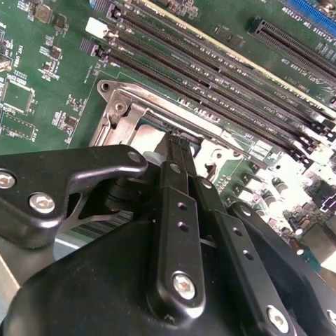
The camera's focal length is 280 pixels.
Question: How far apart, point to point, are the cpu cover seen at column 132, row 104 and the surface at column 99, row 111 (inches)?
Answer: Straight line: 0.9 in.

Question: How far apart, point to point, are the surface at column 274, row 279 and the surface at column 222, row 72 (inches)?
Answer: Straight line: 4.3 in.

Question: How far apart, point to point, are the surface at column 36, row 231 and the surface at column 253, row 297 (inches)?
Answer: Straight line: 2.2 in.

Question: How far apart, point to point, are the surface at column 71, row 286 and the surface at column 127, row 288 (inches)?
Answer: Straight line: 0.5 in.

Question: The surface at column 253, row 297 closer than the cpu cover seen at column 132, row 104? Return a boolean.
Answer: true

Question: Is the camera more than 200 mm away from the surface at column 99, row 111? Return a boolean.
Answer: false

